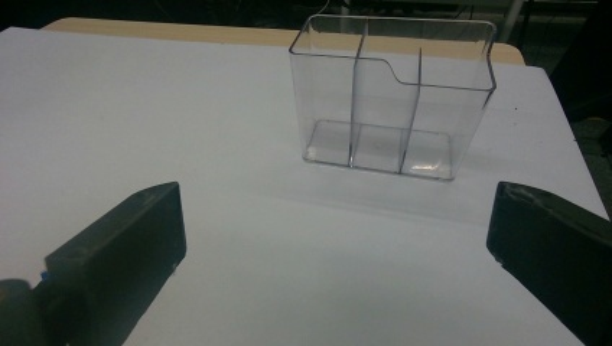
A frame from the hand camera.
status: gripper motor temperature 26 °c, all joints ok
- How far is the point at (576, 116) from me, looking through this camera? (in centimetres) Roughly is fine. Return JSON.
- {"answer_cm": 109}
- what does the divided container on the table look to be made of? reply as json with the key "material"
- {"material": "clear plastic"}
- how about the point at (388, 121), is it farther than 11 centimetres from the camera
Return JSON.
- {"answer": true}
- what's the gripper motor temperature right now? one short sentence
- the gripper motor is at 26 °c.
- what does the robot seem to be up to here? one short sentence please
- it looks like the open gripper is getting ready to approach or pick up the container on the table.
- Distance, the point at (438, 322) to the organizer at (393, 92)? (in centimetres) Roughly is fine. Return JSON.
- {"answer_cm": 14}
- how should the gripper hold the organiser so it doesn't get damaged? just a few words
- gently, without squeezing too hard
